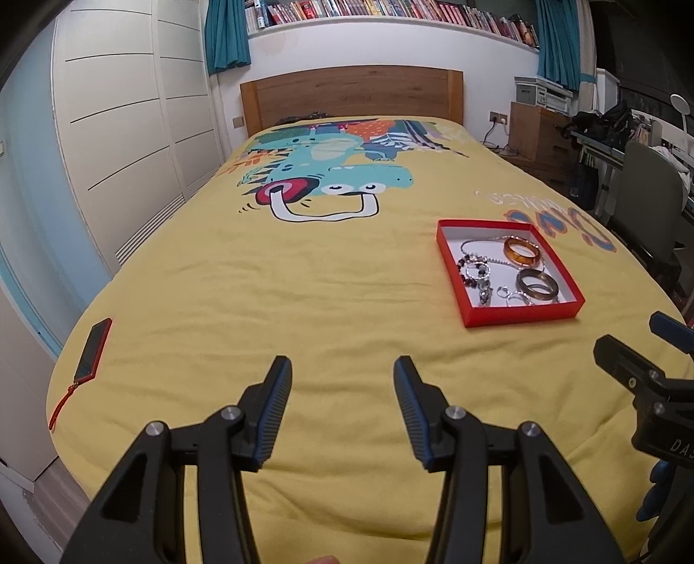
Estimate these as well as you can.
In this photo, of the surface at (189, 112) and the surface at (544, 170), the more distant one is the surface at (544, 170).
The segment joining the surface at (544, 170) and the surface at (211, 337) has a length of 214.4 centimetres.
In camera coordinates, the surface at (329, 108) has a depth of 150.6 centimetres.
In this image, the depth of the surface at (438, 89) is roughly 136.5 centimetres.
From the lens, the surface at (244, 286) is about 40.8 centimetres away.
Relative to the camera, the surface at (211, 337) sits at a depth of 33.7 centimetres.
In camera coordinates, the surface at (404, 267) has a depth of 40.3 centimetres.
